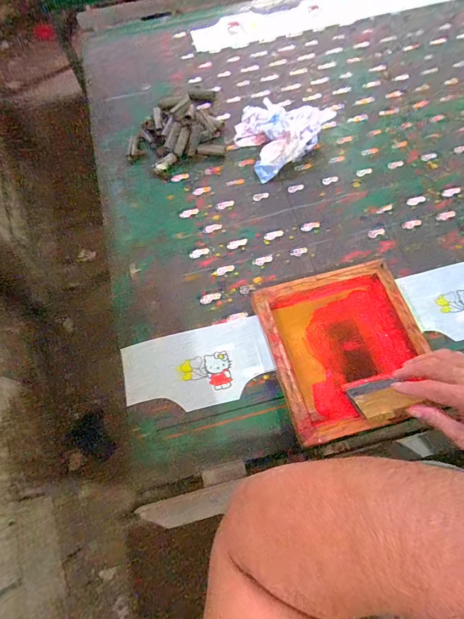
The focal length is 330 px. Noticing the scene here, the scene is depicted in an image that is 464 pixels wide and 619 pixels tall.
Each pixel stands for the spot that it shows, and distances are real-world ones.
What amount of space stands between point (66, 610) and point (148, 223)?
1.24 metres

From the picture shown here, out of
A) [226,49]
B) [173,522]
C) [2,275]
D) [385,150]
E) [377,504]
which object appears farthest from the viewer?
[2,275]

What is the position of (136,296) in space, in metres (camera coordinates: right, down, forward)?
(-0.183, -0.026, 0.643)

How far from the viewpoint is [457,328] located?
58.4 cm

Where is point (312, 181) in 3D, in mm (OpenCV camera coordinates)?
(173, -274, 719)

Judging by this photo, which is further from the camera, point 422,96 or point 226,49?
point 226,49

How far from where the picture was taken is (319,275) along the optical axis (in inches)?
23.33

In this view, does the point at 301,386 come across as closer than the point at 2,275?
Yes

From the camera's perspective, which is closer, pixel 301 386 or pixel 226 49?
pixel 301 386

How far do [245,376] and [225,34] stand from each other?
3.203ft

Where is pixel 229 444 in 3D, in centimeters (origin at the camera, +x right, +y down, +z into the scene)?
(-0.4, 21.4, 53.2)

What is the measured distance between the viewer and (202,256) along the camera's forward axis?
657mm

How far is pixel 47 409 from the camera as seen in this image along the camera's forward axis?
4.402ft

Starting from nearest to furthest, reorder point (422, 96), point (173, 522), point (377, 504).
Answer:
point (377, 504) < point (173, 522) < point (422, 96)

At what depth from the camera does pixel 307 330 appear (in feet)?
1.94

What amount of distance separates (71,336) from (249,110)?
1.26 meters

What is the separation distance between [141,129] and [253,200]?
33.4 cm

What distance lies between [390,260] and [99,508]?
1.43 metres

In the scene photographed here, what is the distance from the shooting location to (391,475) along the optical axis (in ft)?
0.63

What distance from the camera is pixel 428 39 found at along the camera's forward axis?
914 millimetres

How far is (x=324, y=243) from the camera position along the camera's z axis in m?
0.66

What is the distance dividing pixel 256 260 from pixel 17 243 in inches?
62.31

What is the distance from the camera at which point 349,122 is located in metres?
0.79
